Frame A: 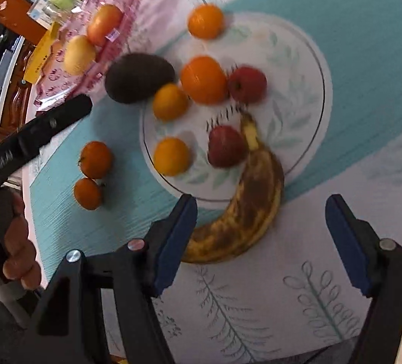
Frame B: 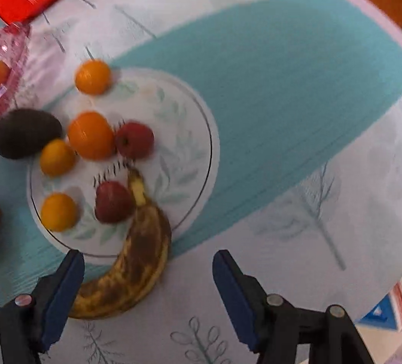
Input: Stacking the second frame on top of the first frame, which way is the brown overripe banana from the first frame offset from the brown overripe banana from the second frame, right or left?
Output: right
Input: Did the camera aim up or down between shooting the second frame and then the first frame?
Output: down
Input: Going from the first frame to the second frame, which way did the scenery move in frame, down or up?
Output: down
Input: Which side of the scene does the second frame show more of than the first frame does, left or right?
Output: right
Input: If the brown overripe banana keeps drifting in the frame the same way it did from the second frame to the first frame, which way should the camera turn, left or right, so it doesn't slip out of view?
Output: right
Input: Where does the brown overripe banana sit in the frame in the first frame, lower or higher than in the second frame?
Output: higher
